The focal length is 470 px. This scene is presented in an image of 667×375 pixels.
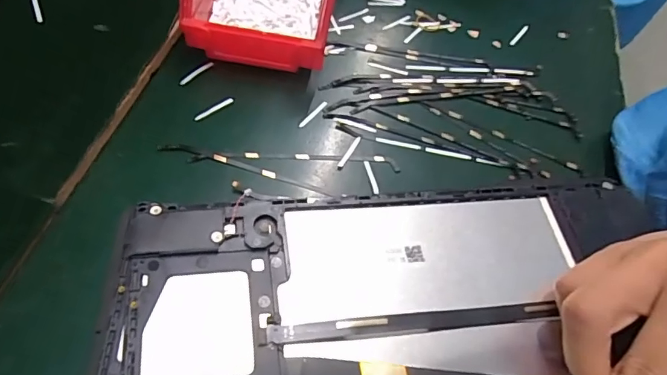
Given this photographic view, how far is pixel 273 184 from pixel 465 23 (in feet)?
0.787

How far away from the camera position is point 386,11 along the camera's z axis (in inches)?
16.52

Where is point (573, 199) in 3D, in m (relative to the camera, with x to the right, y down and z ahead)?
(0.117, 0.006, 0.243)

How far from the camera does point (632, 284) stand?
0.181 metres

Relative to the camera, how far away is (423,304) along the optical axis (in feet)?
0.655

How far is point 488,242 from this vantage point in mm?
225

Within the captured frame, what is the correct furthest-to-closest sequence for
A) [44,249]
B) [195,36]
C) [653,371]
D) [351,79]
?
[351,79], [195,36], [44,249], [653,371]

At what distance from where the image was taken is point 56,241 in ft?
0.839

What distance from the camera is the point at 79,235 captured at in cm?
26.3

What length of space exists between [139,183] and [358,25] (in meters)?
0.229

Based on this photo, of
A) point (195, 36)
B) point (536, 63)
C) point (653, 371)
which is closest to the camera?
point (653, 371)

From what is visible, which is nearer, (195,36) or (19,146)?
(19,146)

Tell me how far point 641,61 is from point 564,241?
2132mm

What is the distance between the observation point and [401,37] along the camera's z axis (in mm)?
403

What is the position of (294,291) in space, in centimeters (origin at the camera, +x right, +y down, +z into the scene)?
(-1.7, 4.3, 19.3)

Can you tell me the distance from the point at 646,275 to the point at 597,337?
29mm

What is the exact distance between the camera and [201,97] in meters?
0.335

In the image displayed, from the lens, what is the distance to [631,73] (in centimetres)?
197.5

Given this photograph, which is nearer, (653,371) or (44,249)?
(653,371)

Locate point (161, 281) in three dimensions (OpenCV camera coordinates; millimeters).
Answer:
(-71, 39, 185)

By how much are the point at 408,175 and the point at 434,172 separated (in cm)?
1.9

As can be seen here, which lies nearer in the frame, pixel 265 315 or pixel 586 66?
pixel 265 315

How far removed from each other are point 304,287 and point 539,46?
0.335 m
